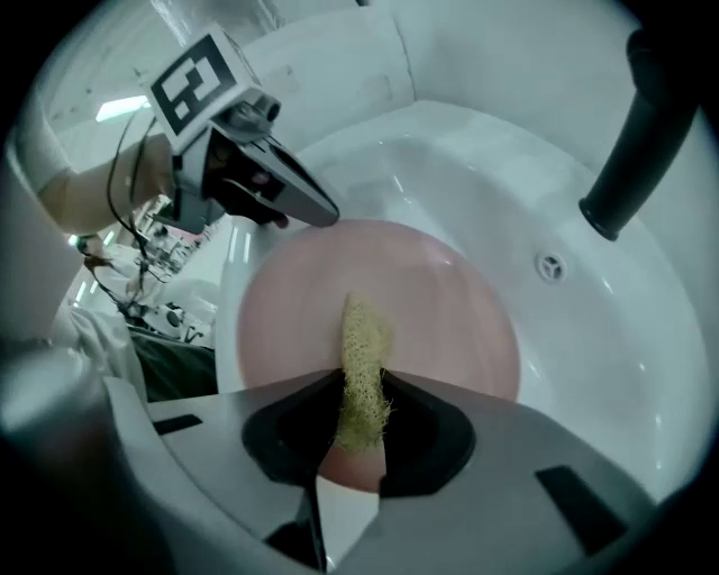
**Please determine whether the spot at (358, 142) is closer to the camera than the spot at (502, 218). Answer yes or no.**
no

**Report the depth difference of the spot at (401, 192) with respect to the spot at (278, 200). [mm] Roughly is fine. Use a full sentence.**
The spot at (401, 192) sits deeper in the scene than the spot at (278, 200), by 130 mm.

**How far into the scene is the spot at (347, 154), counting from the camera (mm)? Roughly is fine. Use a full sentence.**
From the viewpoint of this photo, the spot at (347, 154) is 222 mm away.

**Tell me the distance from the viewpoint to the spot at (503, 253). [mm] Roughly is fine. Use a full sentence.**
The estimated depth of the spot at (503, 253) from the camera is 132 mm.

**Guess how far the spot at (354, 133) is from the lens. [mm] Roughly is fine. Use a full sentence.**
The spot at (354, 133) has a depth from the camera of 226 mm.

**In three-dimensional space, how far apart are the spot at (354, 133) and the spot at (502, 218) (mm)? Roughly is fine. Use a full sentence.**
Between the spot at (354, 133) and the spot at (502, 218), the distance is 260 mm.

